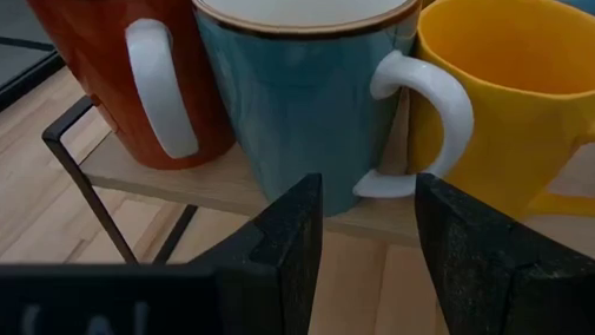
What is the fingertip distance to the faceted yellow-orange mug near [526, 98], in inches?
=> 2.5 inches
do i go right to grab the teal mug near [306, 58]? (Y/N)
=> N
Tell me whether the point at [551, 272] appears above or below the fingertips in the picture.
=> below
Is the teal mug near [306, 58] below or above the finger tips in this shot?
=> above
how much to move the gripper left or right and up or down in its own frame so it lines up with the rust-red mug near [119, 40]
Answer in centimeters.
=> 10.3 centimeters left, 3.5 centimeters up
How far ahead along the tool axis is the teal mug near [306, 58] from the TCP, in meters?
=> 0.033 meters
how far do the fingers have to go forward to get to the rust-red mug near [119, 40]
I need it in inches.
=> 2.6 inches
